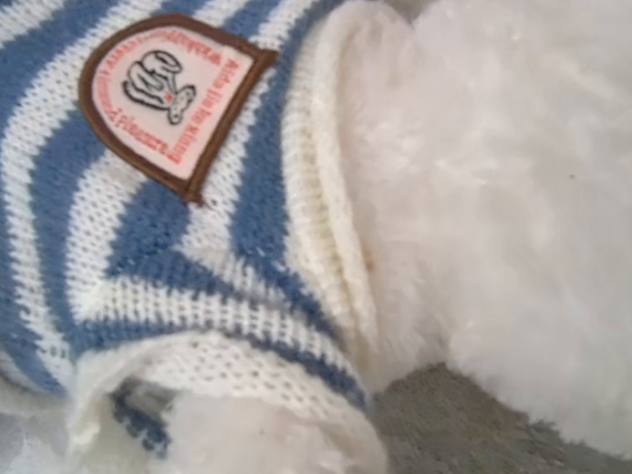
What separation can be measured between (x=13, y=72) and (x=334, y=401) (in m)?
0.098

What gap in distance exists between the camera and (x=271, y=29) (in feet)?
0.423

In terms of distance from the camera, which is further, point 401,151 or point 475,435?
point 475,435

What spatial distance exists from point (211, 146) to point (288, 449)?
5.6 centimetres

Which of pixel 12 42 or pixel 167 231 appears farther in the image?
pixel 12 42

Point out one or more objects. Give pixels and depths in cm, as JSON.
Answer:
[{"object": "small brown-edged badge", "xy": [174, 100], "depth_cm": 12.5}]

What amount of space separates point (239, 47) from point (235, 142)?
2.1 cm

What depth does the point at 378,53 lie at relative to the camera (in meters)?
0.118

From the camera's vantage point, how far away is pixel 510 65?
110mm

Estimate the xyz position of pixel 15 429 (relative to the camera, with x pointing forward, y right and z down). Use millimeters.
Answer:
(198, -97, 58)

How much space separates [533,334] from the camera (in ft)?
0.375

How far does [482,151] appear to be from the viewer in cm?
11.1

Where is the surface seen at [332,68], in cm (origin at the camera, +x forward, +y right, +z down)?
(11.5, 0.3, -2.9)

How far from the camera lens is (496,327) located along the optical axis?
11.8cm

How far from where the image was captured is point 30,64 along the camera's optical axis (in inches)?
5.25

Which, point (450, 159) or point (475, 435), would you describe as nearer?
point (450, 159)

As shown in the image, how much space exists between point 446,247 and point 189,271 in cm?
4.8

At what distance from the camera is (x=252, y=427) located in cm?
9.5
